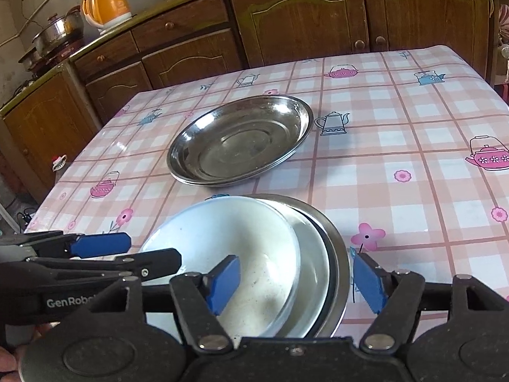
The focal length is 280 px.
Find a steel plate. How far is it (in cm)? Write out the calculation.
Position in the image: (243, 138)
Endpoints: (169, 168), (312, 111)
Size in pixels = sqrt((312 - 169)**2 + (168 - 111)**2) = 154 px
Actual size ~ 20.2 cm
Distance = focal length * actual size / size in pixels = 280 * 20.2 / 154 = 36.7 cm
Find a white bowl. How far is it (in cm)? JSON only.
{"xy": [213, 224], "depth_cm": 20.1}
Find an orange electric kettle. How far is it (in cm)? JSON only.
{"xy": [105, 9], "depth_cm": 75.4}
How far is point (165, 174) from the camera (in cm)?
39.4
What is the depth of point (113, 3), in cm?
76.3
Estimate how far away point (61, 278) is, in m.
0.096
